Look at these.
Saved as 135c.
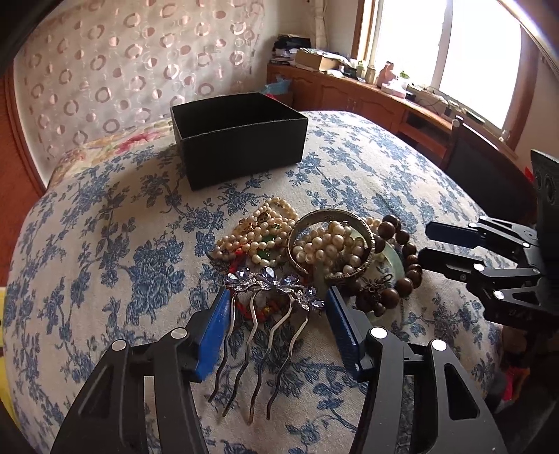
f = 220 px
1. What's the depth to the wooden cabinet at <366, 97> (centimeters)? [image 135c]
approx. 111.2 cm
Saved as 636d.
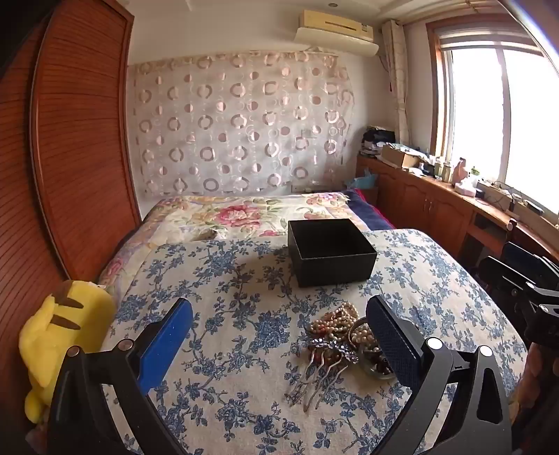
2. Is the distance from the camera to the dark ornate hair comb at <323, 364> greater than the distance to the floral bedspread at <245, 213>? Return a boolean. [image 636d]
false
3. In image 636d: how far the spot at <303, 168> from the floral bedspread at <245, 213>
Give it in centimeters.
approx. 116.2 cm
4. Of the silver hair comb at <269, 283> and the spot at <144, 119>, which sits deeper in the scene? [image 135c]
the spot at <144, 119>
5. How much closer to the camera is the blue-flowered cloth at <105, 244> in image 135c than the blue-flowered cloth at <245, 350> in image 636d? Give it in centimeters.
8.9 cm
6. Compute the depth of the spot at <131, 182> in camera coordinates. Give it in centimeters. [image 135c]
approx. 20.1 cm
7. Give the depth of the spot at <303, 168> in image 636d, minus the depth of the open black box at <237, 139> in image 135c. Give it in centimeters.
199.5 cm
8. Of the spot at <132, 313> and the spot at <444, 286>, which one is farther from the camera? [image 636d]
the spot at <444, 286>
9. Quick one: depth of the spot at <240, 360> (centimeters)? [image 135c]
approx. 10.8 cm
